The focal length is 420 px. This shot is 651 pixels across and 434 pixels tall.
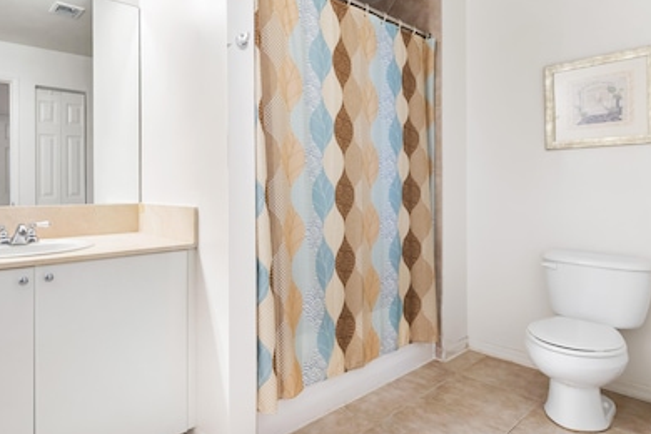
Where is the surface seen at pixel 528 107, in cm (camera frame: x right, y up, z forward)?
(116, 66, 267)

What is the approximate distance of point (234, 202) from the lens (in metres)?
1.55

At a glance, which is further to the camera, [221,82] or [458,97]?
[458,97]

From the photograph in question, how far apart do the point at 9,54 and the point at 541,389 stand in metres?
3.05

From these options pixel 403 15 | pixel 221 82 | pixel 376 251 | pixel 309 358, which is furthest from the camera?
pixel 403 15

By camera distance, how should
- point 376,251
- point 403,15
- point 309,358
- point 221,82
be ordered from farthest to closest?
point 403,15, point 376,251, point 309,358, point 221,82

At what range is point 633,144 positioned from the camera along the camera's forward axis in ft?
7.81

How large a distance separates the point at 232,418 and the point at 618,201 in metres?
2.18

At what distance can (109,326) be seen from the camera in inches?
56.4

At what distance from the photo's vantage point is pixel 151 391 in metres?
1.57

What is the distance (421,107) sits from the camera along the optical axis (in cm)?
262

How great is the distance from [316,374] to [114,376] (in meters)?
0.89

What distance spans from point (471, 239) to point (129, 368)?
2234 millimetres

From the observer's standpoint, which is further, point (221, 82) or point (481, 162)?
point (481, 162)

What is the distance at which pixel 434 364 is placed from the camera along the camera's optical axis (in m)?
2.74

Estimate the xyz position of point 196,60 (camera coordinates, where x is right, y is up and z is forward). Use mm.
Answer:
(-538, 645, 1635)

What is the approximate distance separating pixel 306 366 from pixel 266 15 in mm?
1525

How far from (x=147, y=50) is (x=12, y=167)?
32.3 inches

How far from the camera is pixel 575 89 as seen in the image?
2.50 m

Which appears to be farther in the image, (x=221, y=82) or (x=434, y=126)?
(x=434, y=126)

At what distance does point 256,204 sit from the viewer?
166cm

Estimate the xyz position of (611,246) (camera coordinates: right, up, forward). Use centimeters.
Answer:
(144, -13, 248)

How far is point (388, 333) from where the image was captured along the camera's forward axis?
2.40 meters
